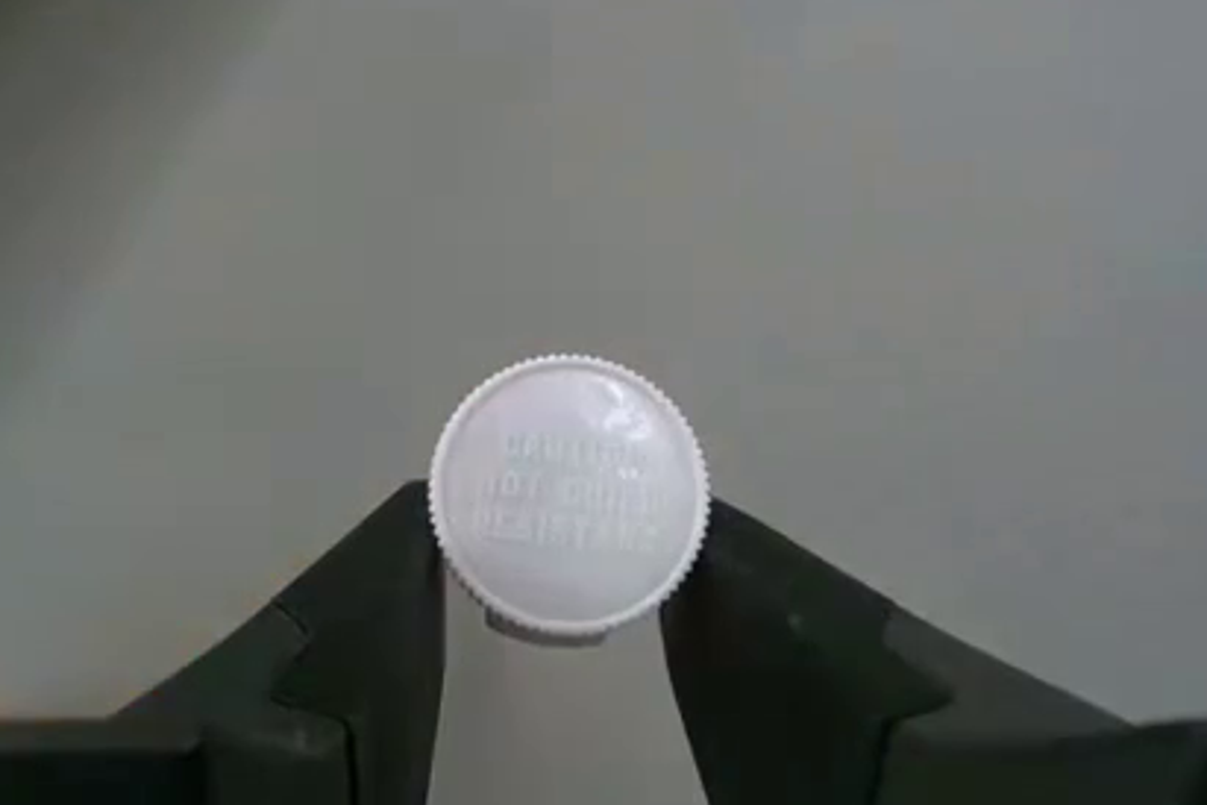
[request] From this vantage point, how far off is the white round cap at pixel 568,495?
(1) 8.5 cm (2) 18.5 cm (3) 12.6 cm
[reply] 1
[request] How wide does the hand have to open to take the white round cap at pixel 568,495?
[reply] 2.5 cm.
